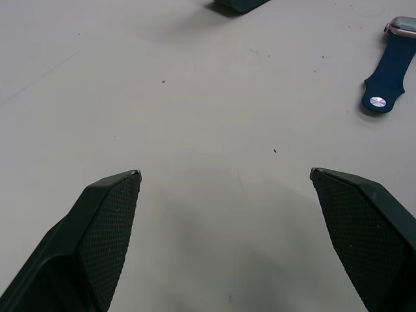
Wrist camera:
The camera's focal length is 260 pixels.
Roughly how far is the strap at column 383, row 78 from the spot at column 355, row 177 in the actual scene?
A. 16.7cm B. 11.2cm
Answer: A
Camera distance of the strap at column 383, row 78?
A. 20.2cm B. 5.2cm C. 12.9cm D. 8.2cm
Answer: A
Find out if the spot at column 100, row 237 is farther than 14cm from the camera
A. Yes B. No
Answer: B
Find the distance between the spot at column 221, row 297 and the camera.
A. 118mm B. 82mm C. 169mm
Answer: A
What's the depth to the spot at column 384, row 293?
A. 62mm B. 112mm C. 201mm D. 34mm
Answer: A
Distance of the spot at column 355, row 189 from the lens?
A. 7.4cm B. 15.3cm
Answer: A
